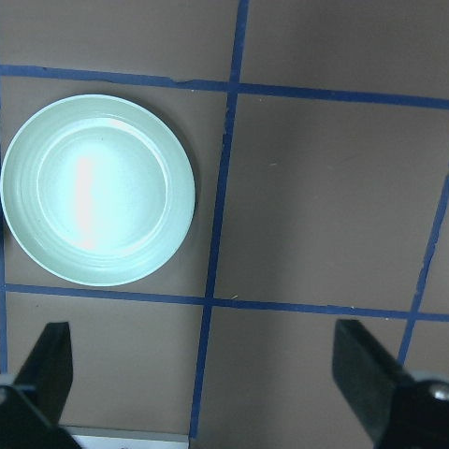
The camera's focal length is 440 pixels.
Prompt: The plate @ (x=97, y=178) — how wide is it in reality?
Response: ~196 millimeters

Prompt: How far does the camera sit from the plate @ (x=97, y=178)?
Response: ~456 millimeters

